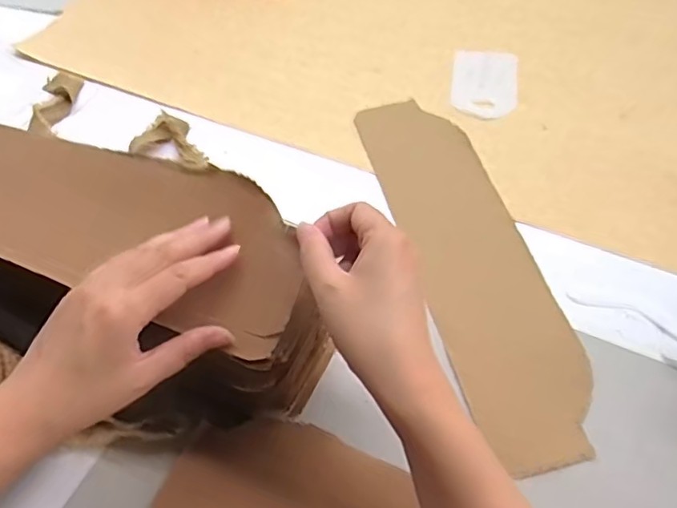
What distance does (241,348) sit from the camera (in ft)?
1.209

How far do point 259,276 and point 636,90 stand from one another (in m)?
0.498

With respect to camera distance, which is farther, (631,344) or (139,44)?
(139,44)

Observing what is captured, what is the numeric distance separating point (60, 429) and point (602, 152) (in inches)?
20.65

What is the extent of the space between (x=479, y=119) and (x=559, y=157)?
97 mm

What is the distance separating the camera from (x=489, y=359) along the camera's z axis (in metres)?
0.472

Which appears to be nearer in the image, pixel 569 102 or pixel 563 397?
pixel 563 397

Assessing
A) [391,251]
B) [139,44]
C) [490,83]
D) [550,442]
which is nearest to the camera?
[391,251]

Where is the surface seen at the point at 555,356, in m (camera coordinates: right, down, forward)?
(0.174, 0.083, 0.461)

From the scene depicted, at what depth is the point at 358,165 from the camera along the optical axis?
0.603m

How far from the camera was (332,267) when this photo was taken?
1.086ft

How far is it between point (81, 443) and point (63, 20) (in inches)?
24.06

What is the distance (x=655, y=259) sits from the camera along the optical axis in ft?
1.671

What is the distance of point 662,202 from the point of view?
0.539m

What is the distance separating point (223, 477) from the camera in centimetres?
41.1

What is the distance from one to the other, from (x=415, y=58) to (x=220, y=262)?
441 mm

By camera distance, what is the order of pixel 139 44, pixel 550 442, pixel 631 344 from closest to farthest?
pixel 550 442
pixel 631 344
pixel 139 44

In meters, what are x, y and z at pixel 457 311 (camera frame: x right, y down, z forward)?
(0.103, 0.050, 0.497)

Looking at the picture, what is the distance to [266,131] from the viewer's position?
0.650 metres

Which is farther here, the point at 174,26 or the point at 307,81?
the point at 174,26

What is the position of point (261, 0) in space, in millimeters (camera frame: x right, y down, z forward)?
(-105, -347, 787)

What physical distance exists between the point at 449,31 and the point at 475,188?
265mm

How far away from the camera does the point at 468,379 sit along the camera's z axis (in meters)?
0.466
